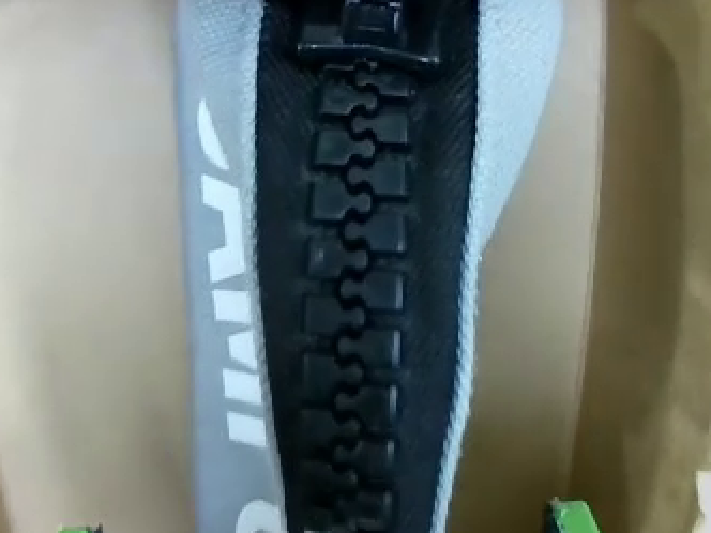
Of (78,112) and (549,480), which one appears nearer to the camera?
(78,112)

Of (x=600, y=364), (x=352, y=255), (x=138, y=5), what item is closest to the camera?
(x=352, y=255)

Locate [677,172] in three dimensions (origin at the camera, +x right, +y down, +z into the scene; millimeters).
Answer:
(73, -22, 165)

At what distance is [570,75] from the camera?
20.3 cm

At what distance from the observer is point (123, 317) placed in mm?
207

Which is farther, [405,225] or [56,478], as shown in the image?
[56,478]

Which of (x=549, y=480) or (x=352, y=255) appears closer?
(x=352, y=255)

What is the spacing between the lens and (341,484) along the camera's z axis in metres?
0.113

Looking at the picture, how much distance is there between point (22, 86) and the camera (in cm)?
18.6

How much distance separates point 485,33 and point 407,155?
0.074 feet

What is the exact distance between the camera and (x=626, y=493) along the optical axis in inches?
7.78

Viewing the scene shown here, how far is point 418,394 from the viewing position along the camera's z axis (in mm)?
110

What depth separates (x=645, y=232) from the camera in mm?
187

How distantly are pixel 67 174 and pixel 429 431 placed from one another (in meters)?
0.129

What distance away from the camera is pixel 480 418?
0.229 metres

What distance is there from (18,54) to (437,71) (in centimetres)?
12.7

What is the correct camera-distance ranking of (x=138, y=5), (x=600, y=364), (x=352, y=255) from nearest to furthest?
(x=352, y=255)
(x=138, y=5)
(x=600, y=364)

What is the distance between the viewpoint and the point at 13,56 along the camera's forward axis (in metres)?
0.183

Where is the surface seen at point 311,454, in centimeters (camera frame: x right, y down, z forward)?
(-0.6, 2.8, 11.2)

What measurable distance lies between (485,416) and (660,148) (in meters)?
0.097

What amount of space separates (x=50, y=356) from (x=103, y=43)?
89 mm

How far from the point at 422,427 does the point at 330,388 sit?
0.015 m

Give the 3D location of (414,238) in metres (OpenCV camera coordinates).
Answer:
(0.008, -0.004, 0.107)
